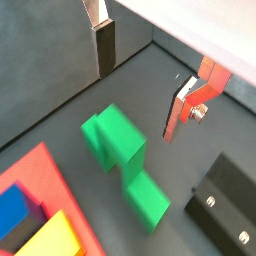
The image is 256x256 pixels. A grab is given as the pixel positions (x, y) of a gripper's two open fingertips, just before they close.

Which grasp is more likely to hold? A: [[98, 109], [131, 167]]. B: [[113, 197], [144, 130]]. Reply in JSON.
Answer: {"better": "B", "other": "finger_hits_object"}

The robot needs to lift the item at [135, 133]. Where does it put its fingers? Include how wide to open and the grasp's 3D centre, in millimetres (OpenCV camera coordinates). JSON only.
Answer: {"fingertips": [[96, 172], [139, 128]], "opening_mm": 76, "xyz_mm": [-7, 19, 210]}

